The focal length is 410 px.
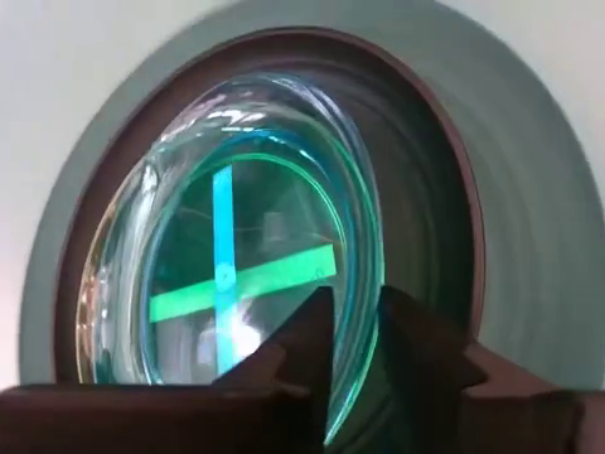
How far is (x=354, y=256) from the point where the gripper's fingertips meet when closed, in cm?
2.6

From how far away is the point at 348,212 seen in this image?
136 mm

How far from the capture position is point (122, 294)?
0.18m

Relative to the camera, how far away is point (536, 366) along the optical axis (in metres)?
0.10

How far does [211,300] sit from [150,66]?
111mm

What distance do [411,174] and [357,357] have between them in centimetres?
5.7

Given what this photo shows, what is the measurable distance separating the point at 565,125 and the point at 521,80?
0.02 meters

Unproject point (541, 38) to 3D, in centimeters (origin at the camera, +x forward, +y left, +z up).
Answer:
(15.9, -9.5, 7.5)

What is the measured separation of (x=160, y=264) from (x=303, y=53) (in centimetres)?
10.2

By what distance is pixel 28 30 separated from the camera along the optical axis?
33.1 centimetres

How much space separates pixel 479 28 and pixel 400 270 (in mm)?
81

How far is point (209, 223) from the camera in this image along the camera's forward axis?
16.7 cm

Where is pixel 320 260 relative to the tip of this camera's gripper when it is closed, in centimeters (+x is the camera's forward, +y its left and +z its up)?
(3.1, 0.7, 0.9)

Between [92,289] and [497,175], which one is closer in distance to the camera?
[497,175]

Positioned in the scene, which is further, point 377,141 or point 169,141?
point 169,141

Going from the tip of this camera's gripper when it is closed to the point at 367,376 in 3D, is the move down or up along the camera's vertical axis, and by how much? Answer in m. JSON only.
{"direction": "down", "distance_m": 0.023}

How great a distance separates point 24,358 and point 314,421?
192 mm

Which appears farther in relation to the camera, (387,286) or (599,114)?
(599,114)

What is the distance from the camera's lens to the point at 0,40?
0.35m

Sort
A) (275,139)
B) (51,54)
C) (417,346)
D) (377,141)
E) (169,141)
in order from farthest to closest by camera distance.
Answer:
(51,54) > (169,141) > (275,139) > (377,141) > (417,346)

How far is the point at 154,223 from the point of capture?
0.587 ft

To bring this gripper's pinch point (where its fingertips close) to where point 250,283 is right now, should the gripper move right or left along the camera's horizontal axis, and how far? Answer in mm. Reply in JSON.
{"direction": "left", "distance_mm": 33}

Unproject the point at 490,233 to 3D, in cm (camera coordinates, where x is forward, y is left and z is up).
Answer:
(10.6, -5.0, -0.2)

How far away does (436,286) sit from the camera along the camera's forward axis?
0.361 feet

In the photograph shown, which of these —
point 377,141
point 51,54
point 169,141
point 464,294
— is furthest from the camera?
point 51,54

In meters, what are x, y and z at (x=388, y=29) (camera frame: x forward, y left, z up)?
(0.135, -0.029, 0.066)

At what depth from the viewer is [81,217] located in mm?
191
